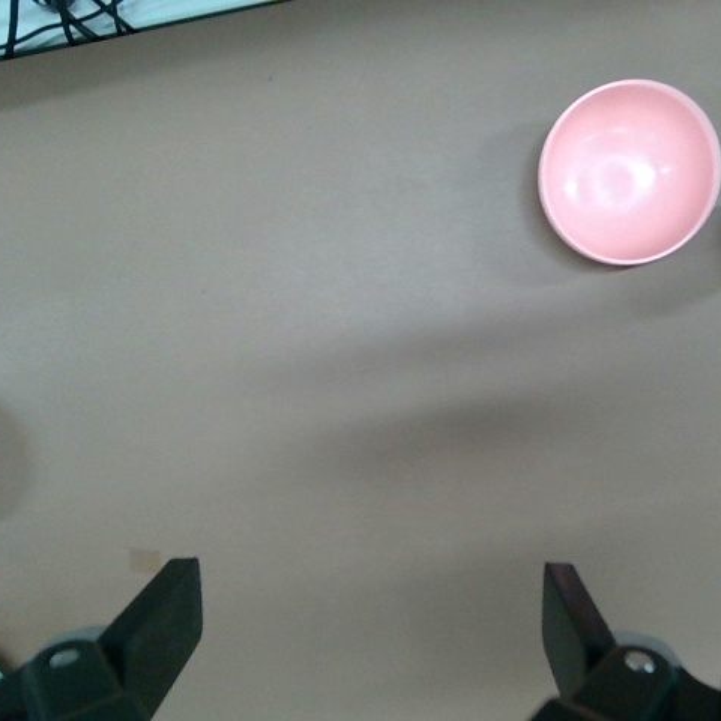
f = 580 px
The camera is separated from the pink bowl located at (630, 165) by 476 millimeters.
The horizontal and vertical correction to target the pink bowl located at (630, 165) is 190 millimeters to the right and 184 millimeters up.
